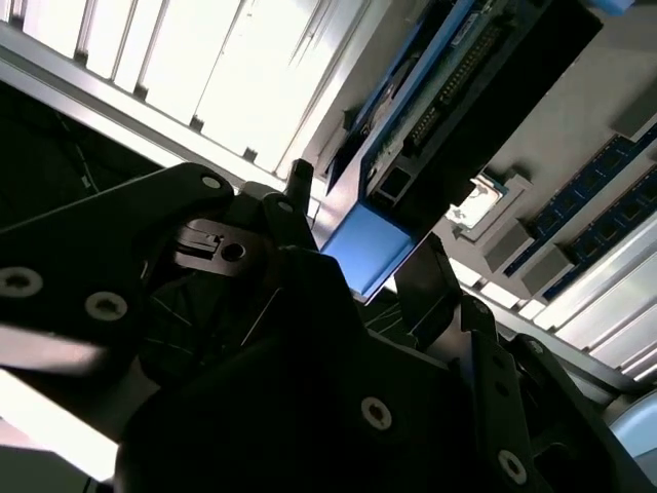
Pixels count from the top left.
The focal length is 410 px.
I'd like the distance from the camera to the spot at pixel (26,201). 124.5 cm
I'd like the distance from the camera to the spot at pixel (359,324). 8.2 cm
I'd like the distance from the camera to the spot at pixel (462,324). 11.1 cm
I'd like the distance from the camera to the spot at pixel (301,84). 25.1 cm
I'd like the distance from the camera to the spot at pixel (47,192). 122.6 cm
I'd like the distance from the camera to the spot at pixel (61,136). 114.1 cm
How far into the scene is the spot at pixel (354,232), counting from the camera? 12.1 cm
